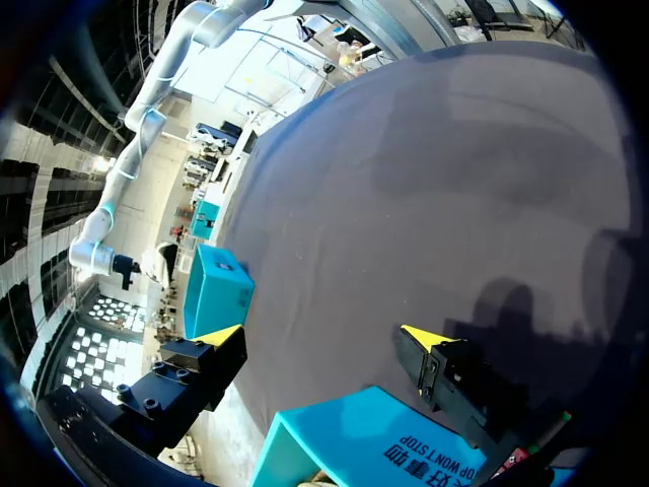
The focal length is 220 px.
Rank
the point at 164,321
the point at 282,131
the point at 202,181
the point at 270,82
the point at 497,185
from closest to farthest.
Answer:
the point at 497,185, the point at 282,131, the point at 270,82, the point at 202,181, the point at 164,321

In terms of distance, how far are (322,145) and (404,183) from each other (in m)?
0.282

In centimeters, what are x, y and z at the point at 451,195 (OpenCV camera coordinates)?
(15.7, -6.5, 22.1)

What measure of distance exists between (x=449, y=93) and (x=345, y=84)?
1.258 ft

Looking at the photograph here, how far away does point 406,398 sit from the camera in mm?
190

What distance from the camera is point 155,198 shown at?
552.5 centimetres

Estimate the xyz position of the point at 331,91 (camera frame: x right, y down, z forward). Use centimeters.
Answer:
(2.8, -50.8, 56.1)

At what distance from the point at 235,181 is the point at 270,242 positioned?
3.770 feet

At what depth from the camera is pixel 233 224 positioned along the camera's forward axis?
0.873 metres

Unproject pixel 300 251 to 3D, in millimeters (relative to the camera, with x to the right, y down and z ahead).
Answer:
(-43, 5, 426)

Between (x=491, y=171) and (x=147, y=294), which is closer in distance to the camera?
(x=491, y=171)

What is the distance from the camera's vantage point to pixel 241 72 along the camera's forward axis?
2580 mm

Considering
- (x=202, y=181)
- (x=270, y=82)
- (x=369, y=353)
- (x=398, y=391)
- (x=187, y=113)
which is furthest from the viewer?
(x=202, y=181)

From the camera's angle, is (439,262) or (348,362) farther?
(348,362)

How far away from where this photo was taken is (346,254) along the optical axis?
12.99 inches

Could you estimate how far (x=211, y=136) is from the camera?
331.5 cm

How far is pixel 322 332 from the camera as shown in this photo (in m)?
0.321

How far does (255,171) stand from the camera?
34.43 inches

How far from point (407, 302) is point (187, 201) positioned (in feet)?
25.792

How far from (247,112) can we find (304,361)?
4.902 metres

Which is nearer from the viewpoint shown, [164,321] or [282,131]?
[282,131]

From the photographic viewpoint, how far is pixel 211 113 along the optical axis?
12.995 feet

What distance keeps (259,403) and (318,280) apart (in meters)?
0.352
